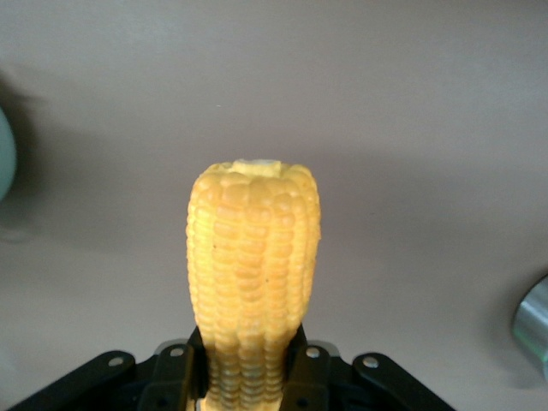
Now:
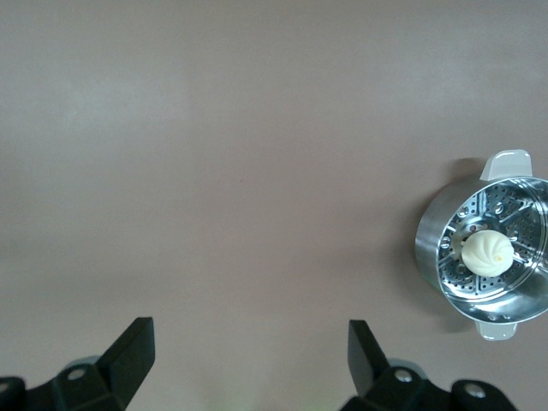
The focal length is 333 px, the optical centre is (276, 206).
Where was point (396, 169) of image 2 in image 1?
[531, 234]
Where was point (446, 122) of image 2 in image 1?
out of view
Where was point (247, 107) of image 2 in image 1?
[407, 140]
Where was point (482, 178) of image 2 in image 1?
out of view
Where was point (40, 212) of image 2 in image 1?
[155, 198]
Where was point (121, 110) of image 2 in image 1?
[272, 112]
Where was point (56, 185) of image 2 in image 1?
[179, 174]
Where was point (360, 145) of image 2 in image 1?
[505, 204]
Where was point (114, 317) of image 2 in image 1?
hidden
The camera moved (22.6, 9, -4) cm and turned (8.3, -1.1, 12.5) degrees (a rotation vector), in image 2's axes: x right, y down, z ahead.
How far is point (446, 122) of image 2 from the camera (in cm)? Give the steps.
Same point in image 1: out of view, so can't triangulate
Estimated depth ≈ 53.8 cm
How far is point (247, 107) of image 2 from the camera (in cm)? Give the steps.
Same point in image 1: (407, 140)
Lens distortion: small
Corrected for the turn = (407, 140) rotated by (-8.3, 1.1, -12.5) degrees = (399, 162)
Shift in x = 399 - 247 = 152 px
Pixels from centre = 399 - 276 = 123 px
Depth = (focal length × move right - pixels from centre × move ahead) / shift = (333 × 22.6 - 123 × (-4)) / 152 = (7525.8 - (-492)) / 152 = 8017.8 / 152 = 52.7 cm
